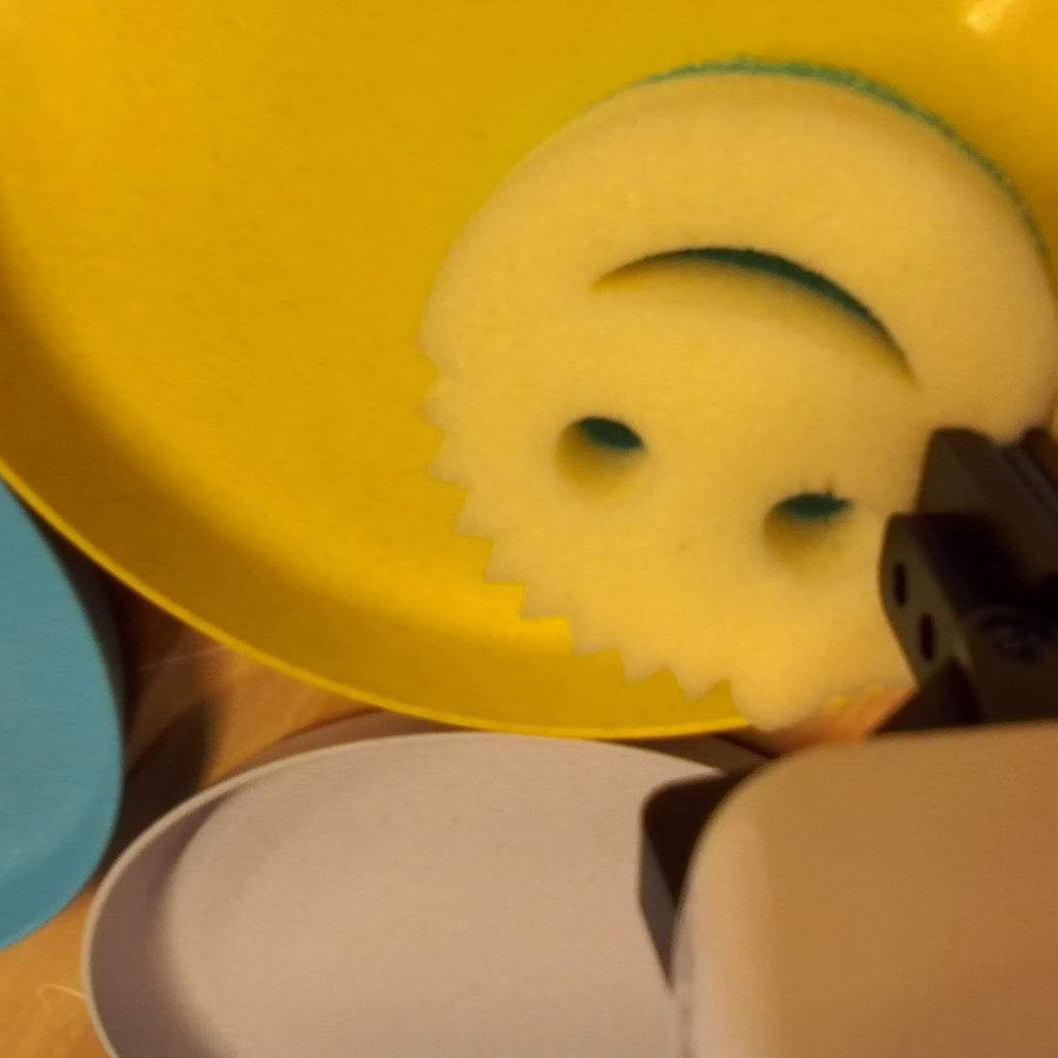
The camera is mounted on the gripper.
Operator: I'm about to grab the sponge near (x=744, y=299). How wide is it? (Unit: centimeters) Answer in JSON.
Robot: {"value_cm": 8}
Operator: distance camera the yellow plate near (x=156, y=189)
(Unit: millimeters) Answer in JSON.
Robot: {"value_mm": 188}
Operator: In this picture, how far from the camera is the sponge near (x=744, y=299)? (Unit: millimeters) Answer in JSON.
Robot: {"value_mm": 150}
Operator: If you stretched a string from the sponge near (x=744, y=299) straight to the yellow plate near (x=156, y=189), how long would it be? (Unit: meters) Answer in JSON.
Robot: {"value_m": 0.11}
